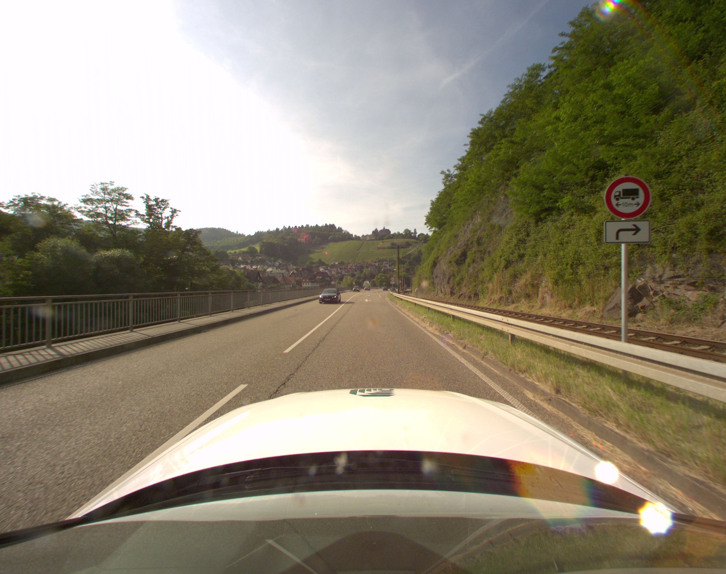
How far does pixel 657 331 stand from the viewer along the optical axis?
8.68 meters

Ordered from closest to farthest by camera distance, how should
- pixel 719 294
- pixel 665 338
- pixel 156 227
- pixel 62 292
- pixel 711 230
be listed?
pixel 665 338 < pixel 719 294 < pixel 711 230 < pixel 62 292 < pixel 156 227

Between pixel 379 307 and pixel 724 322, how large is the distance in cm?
1644

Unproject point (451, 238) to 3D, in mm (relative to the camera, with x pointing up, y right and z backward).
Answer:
(6713, 12233, -39598)

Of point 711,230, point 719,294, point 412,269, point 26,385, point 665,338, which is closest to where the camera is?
point 26,385

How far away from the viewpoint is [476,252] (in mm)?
29191

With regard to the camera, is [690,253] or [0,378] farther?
[690,253]

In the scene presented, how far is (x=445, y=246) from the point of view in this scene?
139 feet

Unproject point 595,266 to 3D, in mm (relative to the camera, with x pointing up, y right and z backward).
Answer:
(967, 11542, -13790)

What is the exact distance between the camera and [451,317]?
9.67 metres

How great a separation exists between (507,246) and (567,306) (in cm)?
866

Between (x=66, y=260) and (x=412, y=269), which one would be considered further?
(x=412, y=269)

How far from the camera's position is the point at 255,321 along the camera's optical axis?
42.3 ft

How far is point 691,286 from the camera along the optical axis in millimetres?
9930

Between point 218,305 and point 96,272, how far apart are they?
30.7 metres

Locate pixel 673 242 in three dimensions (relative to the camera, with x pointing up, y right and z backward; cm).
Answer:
(161, 1165, -1036)

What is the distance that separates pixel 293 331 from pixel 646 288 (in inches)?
570

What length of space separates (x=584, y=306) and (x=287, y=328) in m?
15.0

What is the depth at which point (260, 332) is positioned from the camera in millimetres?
9761

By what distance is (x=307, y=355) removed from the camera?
6.31 m

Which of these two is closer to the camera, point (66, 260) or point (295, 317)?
point (295, 317)

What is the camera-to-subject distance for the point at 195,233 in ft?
183

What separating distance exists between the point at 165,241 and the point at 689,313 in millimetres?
52762
